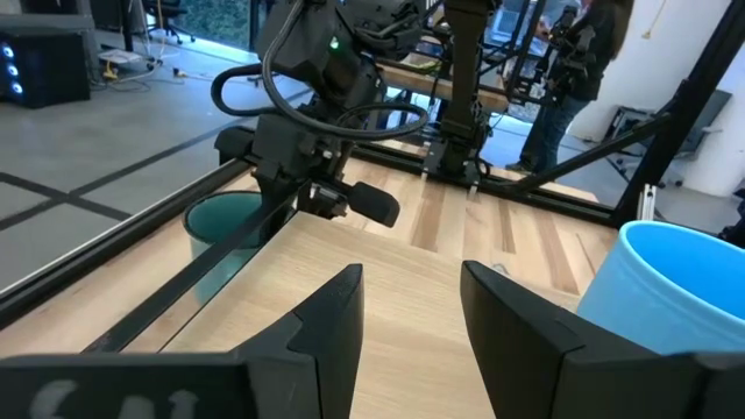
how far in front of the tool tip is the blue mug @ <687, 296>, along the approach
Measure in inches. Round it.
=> 1 inch more.
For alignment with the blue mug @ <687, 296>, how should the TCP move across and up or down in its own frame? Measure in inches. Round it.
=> Shift 4 inches to the right and 1 inch down.
